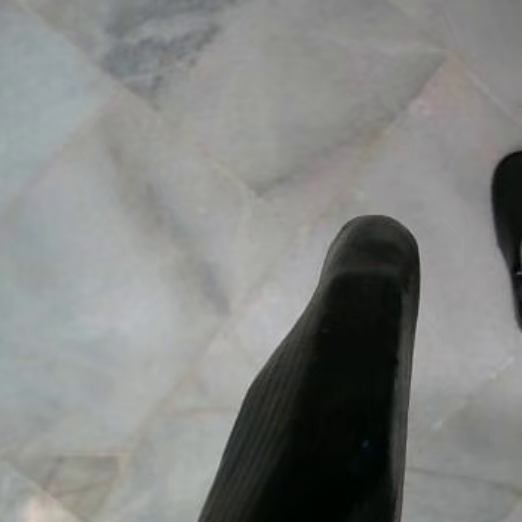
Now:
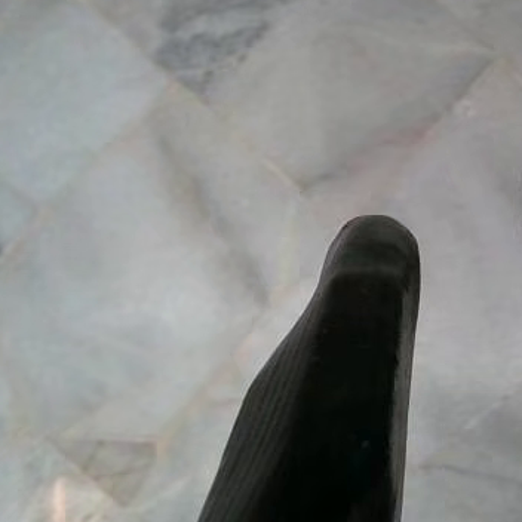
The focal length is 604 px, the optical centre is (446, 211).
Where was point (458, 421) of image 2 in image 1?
[424, 422]
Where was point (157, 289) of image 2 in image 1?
[114, 300]
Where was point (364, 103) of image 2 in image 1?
[318, 104]
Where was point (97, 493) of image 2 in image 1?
[58, 510]
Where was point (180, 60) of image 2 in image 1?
[128, 65]
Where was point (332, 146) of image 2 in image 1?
[288, 149]
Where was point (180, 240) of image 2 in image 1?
[135, 249]
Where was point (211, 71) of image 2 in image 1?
[160, 76]
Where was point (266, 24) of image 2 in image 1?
[215, 27]
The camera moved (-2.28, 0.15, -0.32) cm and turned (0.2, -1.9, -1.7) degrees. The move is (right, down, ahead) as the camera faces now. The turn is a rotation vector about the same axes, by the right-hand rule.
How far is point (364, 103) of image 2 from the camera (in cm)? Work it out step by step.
Match in image 1: (318, 104)
Lens distortion: small
Without the rotation = (318, 104) rotated by (-0.2, 1.9, 1.7) degrees = (342, 103)
Disparity in x = 342 - 364 = -22 px
Pixels from centre = 342 - 446 = -104 px
Depth = (focal length × move right - pixels from centre × move ahead) / disparity = (604 × (-2.28) - (-104) × (-0.32)) / (-22) = (-1377.12 - 33.28) / (-22) = -1410.4 / (-22) = 64.1 cm
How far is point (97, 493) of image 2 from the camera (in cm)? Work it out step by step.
Match in image 1: (58, 510)
Lens distortion: small
Without the rotation = (58, 510) rotated by (-0.2, 1.9, 1.7) degrees = (77, 495)
Disparity in x = 77 - 97 = -20 px
Pixels from centre = 77 - 446 = -369 px
Depth = (focal length × move right - pixels from centre × move ahead) / disparity = (604 × (-2.28) - (-369) × (-0.32)) / (-20) = (-1377.12 - 118.08) / (-20) = -1495.2 / (-20) = 74.8 cm
